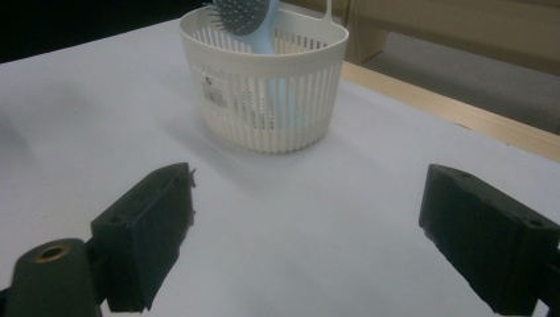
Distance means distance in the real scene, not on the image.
Query: How far is the spot at pixel (440, 29) away from the spot at pixel (503, 247)?
Result: around 67.1 inches
Query: How far is the spot at pixel (400, 251) away from the spot at pixel (122, 25)?
Result: around 40.4 inches
Query: How far is the spot at pixel (309, 70) away from the spot at pixel (171, 173)?
Result: around 6.5 inches
Query: Estimate depth: the spot at pixel (400, 251).
Result: around 8.0 inches
